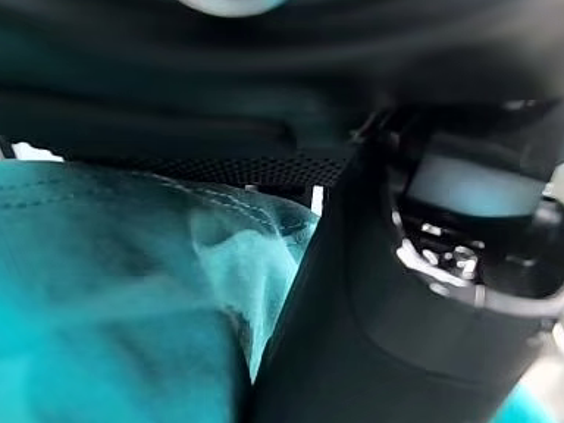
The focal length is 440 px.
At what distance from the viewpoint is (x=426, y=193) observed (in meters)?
0.070

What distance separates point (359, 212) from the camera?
0.070 metres

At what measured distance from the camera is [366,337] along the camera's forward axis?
68 mm

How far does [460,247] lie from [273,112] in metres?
0.035

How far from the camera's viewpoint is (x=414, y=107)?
0.066 m

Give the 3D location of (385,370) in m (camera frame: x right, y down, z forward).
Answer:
(0.016, 0.025, 0.069)

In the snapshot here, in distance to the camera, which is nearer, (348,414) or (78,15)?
(78,15)

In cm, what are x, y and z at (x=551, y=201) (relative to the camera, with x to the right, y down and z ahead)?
(4.4, -0.1, 7.6)

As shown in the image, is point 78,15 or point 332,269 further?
point 332,269

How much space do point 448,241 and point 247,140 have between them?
0.035m

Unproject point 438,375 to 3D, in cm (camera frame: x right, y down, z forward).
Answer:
(2.4, 2.5, 6.7)

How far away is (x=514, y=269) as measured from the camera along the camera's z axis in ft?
0.233

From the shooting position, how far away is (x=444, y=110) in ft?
0.213

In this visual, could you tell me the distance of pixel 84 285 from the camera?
0.308 feet

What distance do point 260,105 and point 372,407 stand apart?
51 millimetres

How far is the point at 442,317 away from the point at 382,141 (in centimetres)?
2.8

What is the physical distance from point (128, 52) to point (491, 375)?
0.222 feet

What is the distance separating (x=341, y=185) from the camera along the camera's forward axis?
77mm

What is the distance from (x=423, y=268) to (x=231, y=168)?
0.168 ft

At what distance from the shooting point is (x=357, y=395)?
0.237ft
